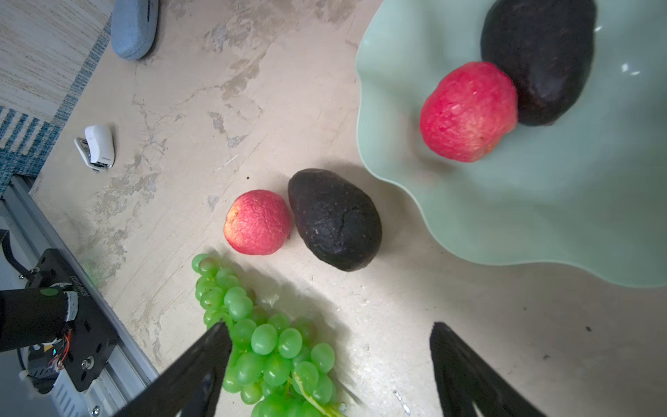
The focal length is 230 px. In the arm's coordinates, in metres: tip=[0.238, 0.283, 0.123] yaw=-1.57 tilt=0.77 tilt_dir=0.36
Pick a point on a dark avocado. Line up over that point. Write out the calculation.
Dark avocado: at (337, 218)
Spot straight below the gripper: (370, 301)
Gap right in the picture ~ -0.009 m
Gap up in the picture ~ 0.056 m
Picture right, in the arm's axes = (cos(yaw), sin(yaw)) = (cos(-1.57), sin(-1.57)) = (0.001, -1.000)
Picture up, in the arm's axes = (-sin(yaw), cos(yaw)) = (1.000, 0.001)
Move = gap right * picture right + gap up * picture up = -0.009 * (0.001, -1.000) + 0.056 * (1.000, 0.001) = (0.056, 0.009) m
Goal = tip + move = (0.238, 0.283) + (0.056, 0.009) = (0.294, 0.292) m
Distance to move = sqrt(0.056**2 + 0.009**2) = 0.057 m
Lined up before the move (within 0.02 m)? 0.057 >= 0.02, so no
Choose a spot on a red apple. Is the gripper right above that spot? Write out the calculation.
Red apple: at (469, 110)
Spot straight below the gripper: (370, 301)
Gap right in the picture ~ 0.075 m
Gap up in the picture ~ 0.111 m
Picture right, in the arm's axes = (cos(yaw), sin(yaw)) = (cos(-1.57), sin(-1.57)) = (0.001, -1.000)
Picture up, in the arm's axes = (-sin(yaw), cos(yaw)) = (1.000, 0.001)
Move = gap right * picture right + gap up * picture up = 0.075 * (0.001, -1.000) + 0.111 * (1.000, 0.001) = (0.111, -0.075) m
Goal = tip + move = (0.238, 0.283) + (0.111, -0.075) = (0.349, 0.208) m
Distance to move = sqrt(0.111**2 + (-0.075)**2) = 0.134 m
Lined up (within 0.02 m)? 0.134 >= 0.02, so no
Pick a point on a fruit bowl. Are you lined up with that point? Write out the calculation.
Fruit bowl: at (563, 197)
Spot straight below the gripper: (370, 301)
Gap right in the picture ~ 0.137 m
Gap up in the picture ~ 0.068 m
Picture right, in the arm's axes = (cos(yaw), sin(yaw)) = (cos(-1.57), sin(-1.57)) = (0.001, -1.000)
Picture up, in the arm's axes = (-sin(yaw), cos(yaw)) = (1.000, 0.001)
Move = gap right * picture right + gap up * picture up = 0.137 * (0.001, -1.000) + 0.068 * (1.000, 0.001) = (0.068, -0.137) m
Goal = tip + move = (0.238, 0.283) + (0.068, -0.137) = (0.306, 0.146) m
Distance to move = sqrt(0.068**2 + (-0.137)**2) = 0.153 m
Lined up (within 0.02 m)? 0.153 >= 0.02, so no
